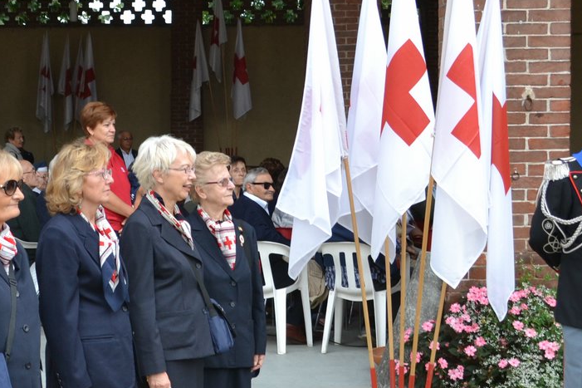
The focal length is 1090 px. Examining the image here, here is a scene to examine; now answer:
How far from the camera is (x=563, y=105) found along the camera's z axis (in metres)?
6.49

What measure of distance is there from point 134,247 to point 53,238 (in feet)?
1.31

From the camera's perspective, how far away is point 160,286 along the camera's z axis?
3971 millimetres

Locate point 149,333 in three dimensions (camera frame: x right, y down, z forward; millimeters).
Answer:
(-496, 492, 3808)

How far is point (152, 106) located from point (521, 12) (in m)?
12.9

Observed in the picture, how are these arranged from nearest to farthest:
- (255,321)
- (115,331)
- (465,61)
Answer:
(115,331) < (255,321) < (465,61)

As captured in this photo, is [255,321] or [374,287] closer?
[255,321]

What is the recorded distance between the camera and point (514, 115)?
6.48 m

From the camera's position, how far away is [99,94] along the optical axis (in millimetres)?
18679

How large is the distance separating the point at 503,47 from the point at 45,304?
3544 mm

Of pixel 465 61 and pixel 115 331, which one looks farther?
pixel 465 61

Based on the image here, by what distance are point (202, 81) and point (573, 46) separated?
5800mm

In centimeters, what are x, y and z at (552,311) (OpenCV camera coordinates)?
(141, 64, 615)

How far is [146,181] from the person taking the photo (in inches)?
159

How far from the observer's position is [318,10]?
571 cm

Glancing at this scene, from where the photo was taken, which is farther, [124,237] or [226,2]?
[226,2]

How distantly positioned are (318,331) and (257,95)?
10.7 meters

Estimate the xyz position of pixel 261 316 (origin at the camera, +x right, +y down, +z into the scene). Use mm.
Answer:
(-126, 522, 4678)

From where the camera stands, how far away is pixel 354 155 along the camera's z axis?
5826 millimetres

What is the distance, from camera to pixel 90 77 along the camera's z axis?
17.7m

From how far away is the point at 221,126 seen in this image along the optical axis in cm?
1854

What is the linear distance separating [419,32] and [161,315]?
2.25 meters

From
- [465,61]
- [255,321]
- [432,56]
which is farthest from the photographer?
[432,56]
